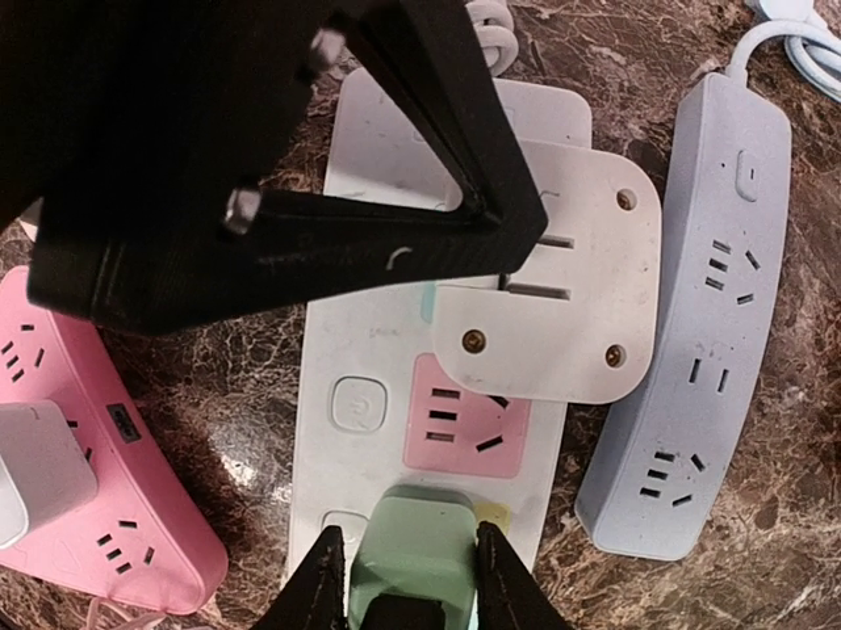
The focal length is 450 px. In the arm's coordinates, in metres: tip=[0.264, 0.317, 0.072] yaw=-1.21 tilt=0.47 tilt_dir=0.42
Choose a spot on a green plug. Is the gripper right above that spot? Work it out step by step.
Green plug: pixel (434, 550)
Where the gripper would land: (410, 544)
Gap right in the image: about 0.005 m
Gap up in the image: about 0.005 m
Image right, in the arm's axes = (cos(yaw), sin(yaw)) = (cos(-1.21), sin(-1.21)) = (0.353, -0.936)
Image up, in the arm's axes = (-sin(yaw), cos(yaw)) = (0.936, 0.353)
Move = gap right * image right + gap up * image up = 0.005 * (0.353, -0.936) + 0.005 * (0.936, 0.353) = (0.006, -0.003) m
Goal = tip + move = (0.264, 0.317) + (0.006, -0.003) = (0.270, 0.314) m
Distance to move = sqrt(0.006^2 + (-0.003)^2) = 0.007 m
Lined up (within 0.02 m)? 0.007 < 0.02, so yes
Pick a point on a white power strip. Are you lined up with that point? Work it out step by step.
White power strip: pixel (375, 328)
Where the gripper would land: (410, 544)
Gap right in the image: about -0.010 m
Gap up in the image: about 0.049 m
Image right, in the arm's axes = (cos(yaw), sin(yaw)) = (cos(-1.21), sin(-1.21)) = (0.353, -0.936)
Image up, in the arm's axes = (-sin(yaw), cos(yaw)) = (0.936, 0.353)
Move = gap right * image right + gap up * image up = -0.010 * (0.353, -0.936) + 0.049 * (0.936, 0.353) = (0.042, 0.027) m
Goal = tip + move = (0.264, 0.317) + (0.042, 0.027) = (0.306, 0.344) m
Distance to move = sqrt(0.042^2 + 0.027^2) = 0.050 m
Lined up (within 0.02 m)? 0.050 >= 0.02, so no
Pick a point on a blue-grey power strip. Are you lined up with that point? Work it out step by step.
Blue-grey power strip: pixel (697, 341)
Where the gripper would land: (410, 544)
Gap right in the image: about 0.089 m
Gap up in the image: about 0.043 m
Image right, in the arm's axes = (cos(yaw), sin(yaw)) = (cos(-1.21), sin(-1.21)) = (0.353, -0.936)
Image up, in the arm's axes = (-sin(yaw), cos(yaw)) = (0.936, 0.353)
Move = gap right * image right + gap up * image up = 0.089 * (0.353, -0.936) + 0.043 * (0.936, 0.353) = (0.072, -0.068) m
Goal = tip + move = (0.264, 0.317) + (0.072, -0.068) = (0.336, 0.249) m
Distance to move = sqrt(0.072^2 + (-0.068)^2) = 0.099 m
Lined up (within 0.02 m)? 0.099 >= 0.02, so no
